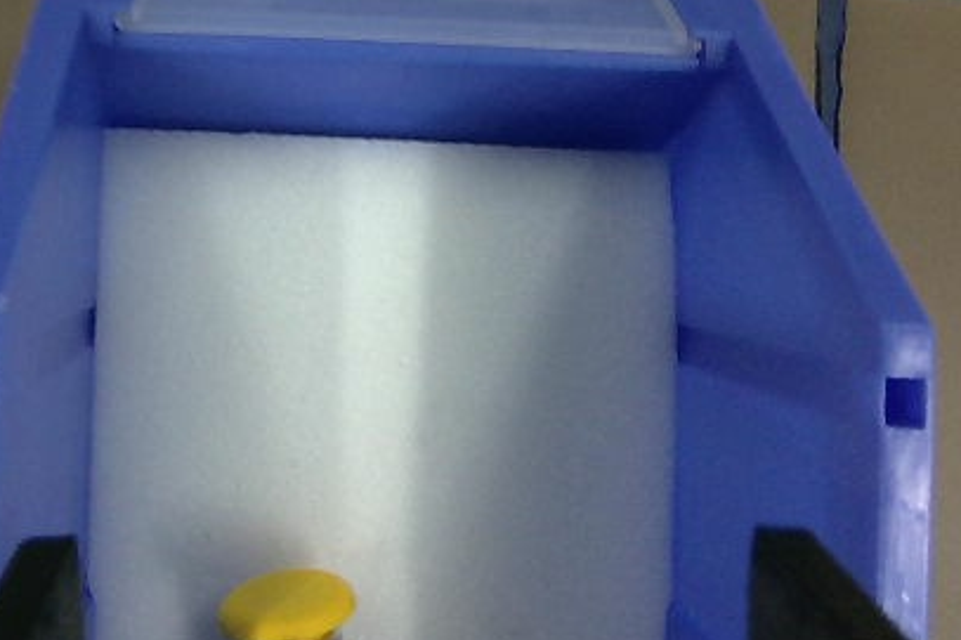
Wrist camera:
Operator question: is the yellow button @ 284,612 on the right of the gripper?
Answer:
no
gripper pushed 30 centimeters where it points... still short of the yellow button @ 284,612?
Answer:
no
